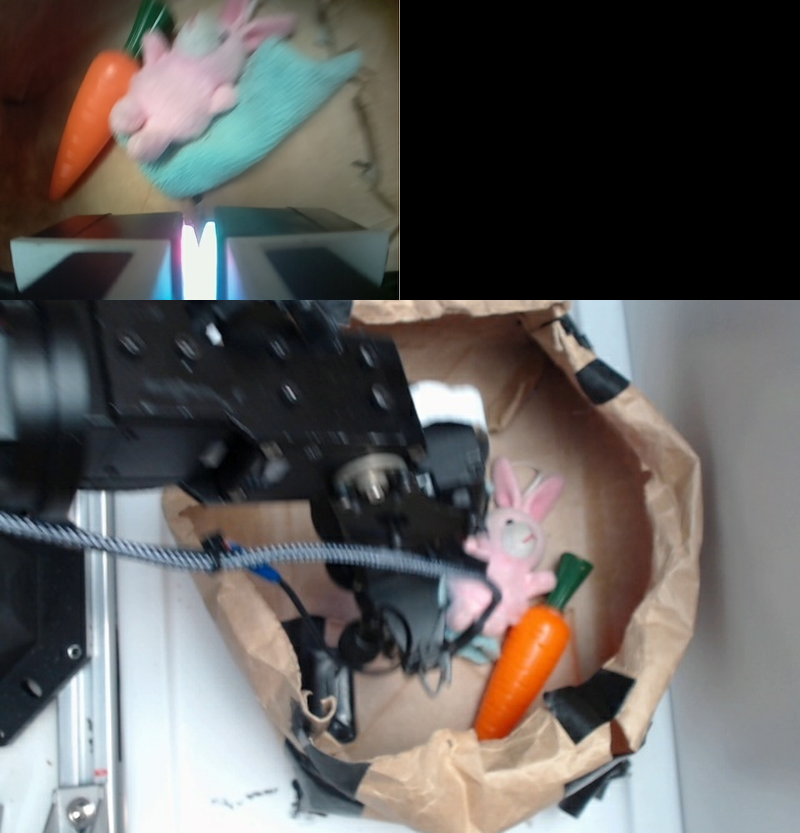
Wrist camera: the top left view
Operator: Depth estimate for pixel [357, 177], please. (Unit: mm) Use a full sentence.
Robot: The range from the camera to pixel [357, 177] is 108 millimeters.
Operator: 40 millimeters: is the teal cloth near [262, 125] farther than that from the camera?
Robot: Yes
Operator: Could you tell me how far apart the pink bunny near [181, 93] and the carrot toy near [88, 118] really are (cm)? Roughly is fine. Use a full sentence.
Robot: The actual distance between the pink bunny near [181, 93] and the carrot toy near [88, 118] is close to 5 centimeters.
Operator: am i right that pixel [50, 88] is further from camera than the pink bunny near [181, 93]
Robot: Yes
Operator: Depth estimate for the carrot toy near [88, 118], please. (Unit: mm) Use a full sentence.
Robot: The carrot toy near [88, 118] lies at roughly 107 millimeters from the camera.
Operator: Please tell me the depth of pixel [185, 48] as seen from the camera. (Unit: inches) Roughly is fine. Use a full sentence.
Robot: Relative to the camera, pixel [185, 48] sits at a depth of 4 inches.
